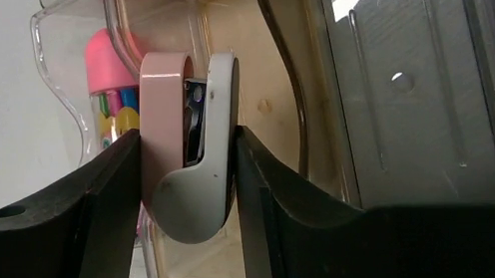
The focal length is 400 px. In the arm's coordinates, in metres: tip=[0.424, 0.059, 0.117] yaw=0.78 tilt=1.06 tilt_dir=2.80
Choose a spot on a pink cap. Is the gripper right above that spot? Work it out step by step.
Pink cap: at (107, 72)
Going straight down, the gripper lands at: (189, 135)
Error right in the picture ≈ -0.094 m
Error up in the picture ≈ 0.030 m
Picture right, in the arm's axes = (cos(yaw), sin(yaw)) = (cos(0.78), sin(0.78)) = (0.711, 0.703)
Picture up, in the arm's axes = (-sin(yaw), cos(yaw)) = (-0.703, 0.711)
Move = error right × picture right + error up × picture up = -0.094 × (0.711, 0.703) + 0.030 × (-0.703, 0.711) = (-0.088, -0.045) m
Target = tip + move = (0.424, 0.059) + (-0.088, -0.045) = (0.336, 0.014) m
Distance to move = √((-0.088)² + (-0.045)²) = 0.099 m
Lined up (within 0.02 m)? 0.099 ≥ 0.02, so no
